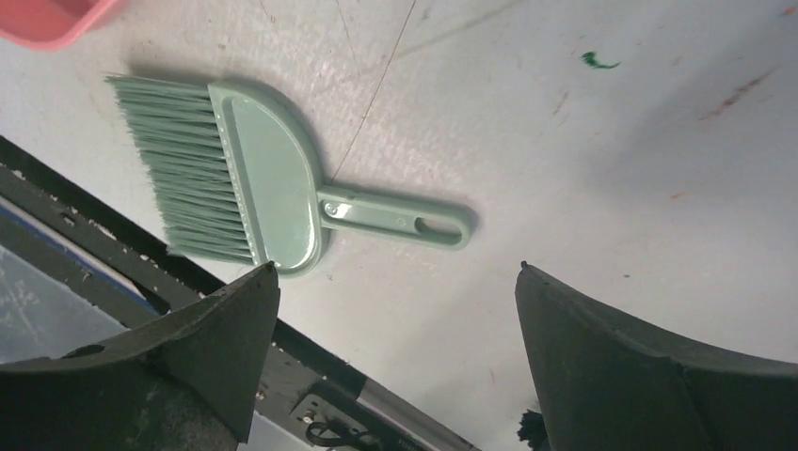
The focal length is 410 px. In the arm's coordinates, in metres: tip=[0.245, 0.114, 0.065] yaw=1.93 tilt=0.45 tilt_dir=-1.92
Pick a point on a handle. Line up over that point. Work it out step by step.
Handle: at (422, 223)
Spot straight below the gripper: (440, 195)
Error right in the picture ≈ -0.009 m
Error up in the picture ≈ -0.019 m
Picture right, in the arm's axes = (cos(yaw), sin(yaw)) = (cos(1.93), sin(1.93)) = (-0.352, 0.936)
Picture up, in the arm's axes = (-sin(yaw), cos(yaw)) = (-0.936, -0.352)
Move = error right * picture right + error up * picture up = -0.009 * (-0.352, 0.936) + (-0.019) * (-0.936, -0.352) = (0.021, -0.002) m
New position = tip + move = (0.245, 0.114) + (0.021, -0.002) = (0.266, 0.112) m
Distance to move = sqrt(0.021^2 + (-0.002)^2) = 0.021 m
Lined up before moving (within 0.02 m)? 0.021 >= 0.02, so no
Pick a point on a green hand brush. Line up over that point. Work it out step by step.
Green hand brush: at (250, 207)
Spot straight below the gripper: (440, 195)
Error right in the picture ≈ -0.113 m
Error up in the picture ≈ -0.029 m
Picture right, in the arm's axes = (cos(yaw), sin(yaw)) = (cos(1.93), sin(1.93)) = (-0.352, 0.936)
Picture up, in the arm's axes = (-sin(yaw), cos(yaw)) = (-0.936, -0.352)
Move = error right * picture right + error up * picture up = -0.113 * (-0.352, 0.936) + (-0.029) * (-0.936, -0.352) = (0.067, -0.096) m
New position = tip + move = (0.245, 0.114) + (0.067, -0.096) = (0.312, 0.018) m
Distance to move = sqrt(0.067^2 + (-0.096)^2) = 0.117 m
Lined up before moving (within 0.02 m)? 0.117 >= 0.02, so no
